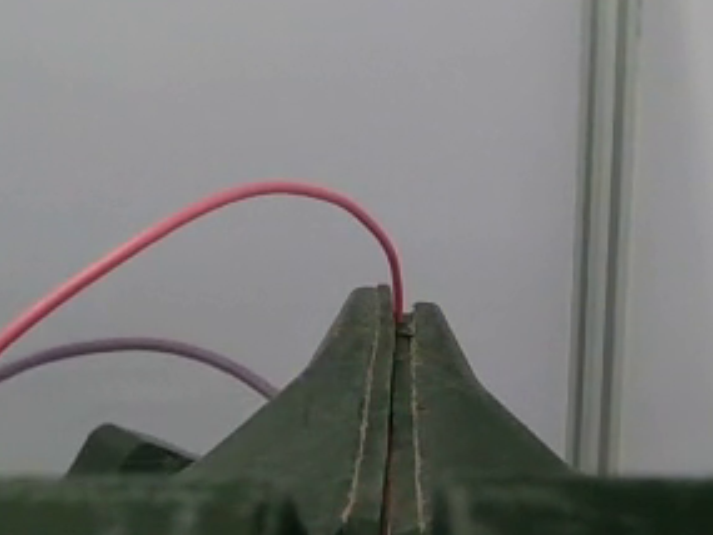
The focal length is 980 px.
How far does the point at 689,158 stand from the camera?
2.131ft

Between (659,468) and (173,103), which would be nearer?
(173,103)

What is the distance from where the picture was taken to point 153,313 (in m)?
0.622

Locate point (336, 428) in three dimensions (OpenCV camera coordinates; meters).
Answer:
(-0.002, 0.015, 0.093)

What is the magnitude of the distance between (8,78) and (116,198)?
0.093m

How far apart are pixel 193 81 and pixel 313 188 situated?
0.328ft

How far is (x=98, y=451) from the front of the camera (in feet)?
1.456

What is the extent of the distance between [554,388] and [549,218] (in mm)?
130

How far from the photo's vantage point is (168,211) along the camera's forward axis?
61.5 centimetres

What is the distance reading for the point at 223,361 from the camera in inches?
25.01

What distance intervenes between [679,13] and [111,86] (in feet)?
1.233

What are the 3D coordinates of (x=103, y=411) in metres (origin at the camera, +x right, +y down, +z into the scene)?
(-0.155, 0.088, 0.620)

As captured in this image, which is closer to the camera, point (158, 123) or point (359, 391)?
point (359, 391)

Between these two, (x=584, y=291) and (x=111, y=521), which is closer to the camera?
(x=111, y=521)

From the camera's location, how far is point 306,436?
3.63 inches

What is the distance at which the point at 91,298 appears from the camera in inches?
23.86

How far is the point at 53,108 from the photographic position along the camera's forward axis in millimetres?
581
